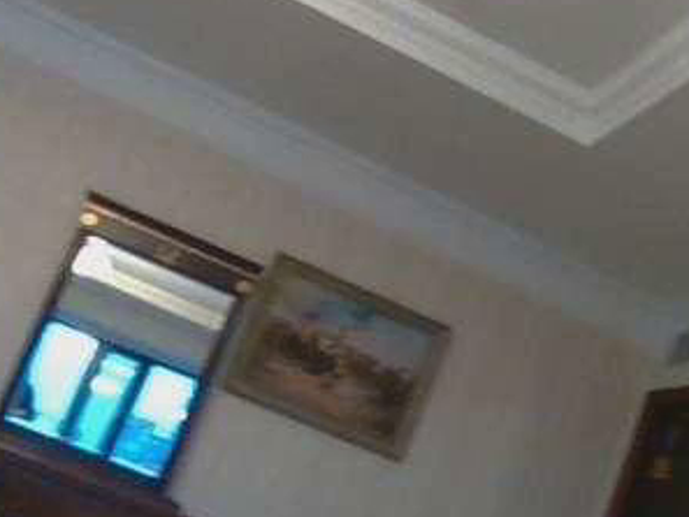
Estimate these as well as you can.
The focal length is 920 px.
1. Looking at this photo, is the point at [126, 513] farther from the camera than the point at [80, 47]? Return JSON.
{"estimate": false}
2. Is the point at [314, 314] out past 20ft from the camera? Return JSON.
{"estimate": false}
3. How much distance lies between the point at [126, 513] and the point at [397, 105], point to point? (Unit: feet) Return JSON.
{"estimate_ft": 5.6}
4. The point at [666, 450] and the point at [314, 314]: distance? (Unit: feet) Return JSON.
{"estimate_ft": 5.3}
